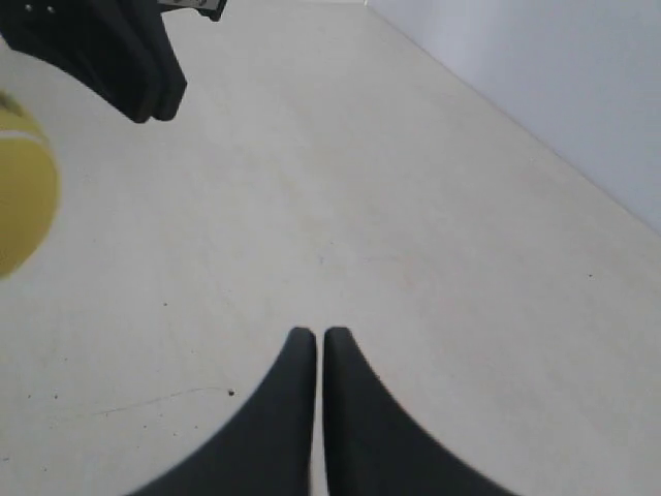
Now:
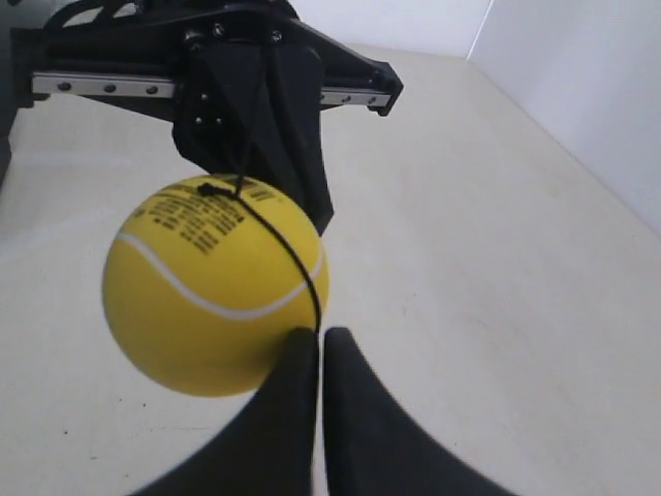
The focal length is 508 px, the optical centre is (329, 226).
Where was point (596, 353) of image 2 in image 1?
[506, 272]
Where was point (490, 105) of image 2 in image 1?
[392, 50]
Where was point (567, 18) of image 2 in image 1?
out of view
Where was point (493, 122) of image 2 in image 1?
[396, 66]
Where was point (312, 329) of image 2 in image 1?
on the gripper
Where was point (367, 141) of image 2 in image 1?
[271, 98]
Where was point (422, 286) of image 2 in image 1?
[339, 235]
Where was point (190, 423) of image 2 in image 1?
[108, 406]
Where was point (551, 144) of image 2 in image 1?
[453, 81]
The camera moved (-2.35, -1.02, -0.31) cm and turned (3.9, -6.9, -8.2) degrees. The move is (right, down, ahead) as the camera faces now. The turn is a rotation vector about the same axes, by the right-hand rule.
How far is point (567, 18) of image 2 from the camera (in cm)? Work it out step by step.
In image 1: out of view, so can't triangulate
Depth by eye ≈ 77.0 cm
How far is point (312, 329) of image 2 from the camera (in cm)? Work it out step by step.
In image 1: it moves with the camera, so can't triangulate
Depth by eye ≈ 11.6 cm
